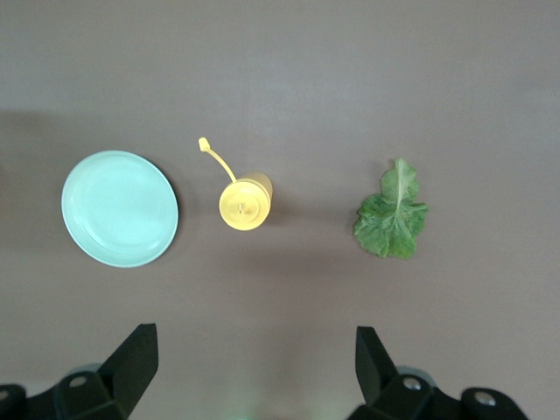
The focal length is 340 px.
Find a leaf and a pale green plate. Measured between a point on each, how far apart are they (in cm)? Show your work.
Leaf: pixel (389, 223), depth ≈ 56.4 cm
Pale green plate: pixel (119, 201), depth ≈ 58.1 cm
Offset across the image ≈ 46.2 cm
Depth offset = 58.1 − 56.4 = 1.7 cm
Total distance = √(offset across the image² + depth offset²) = √(46.2² + 1.7²) = 46.2 cm
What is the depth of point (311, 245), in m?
0.593
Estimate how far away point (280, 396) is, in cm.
65.4
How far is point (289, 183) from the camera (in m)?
0.573
